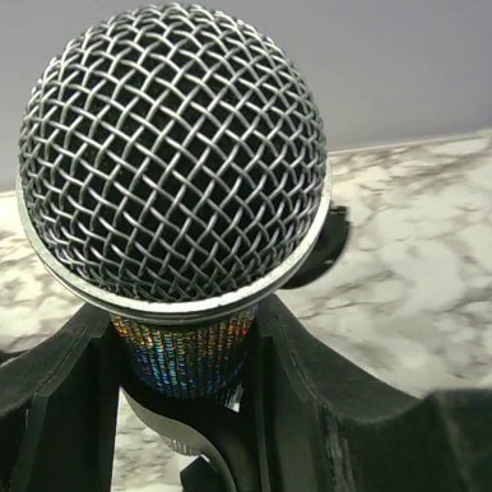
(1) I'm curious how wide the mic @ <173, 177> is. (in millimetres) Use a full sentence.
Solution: Measured across, the mic @ <173, 177> comes to 50 mm.
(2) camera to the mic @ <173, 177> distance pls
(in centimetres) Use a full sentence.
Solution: From the viewpoint of this photo, the mic @ <173, 177> is 7.0 cm away.
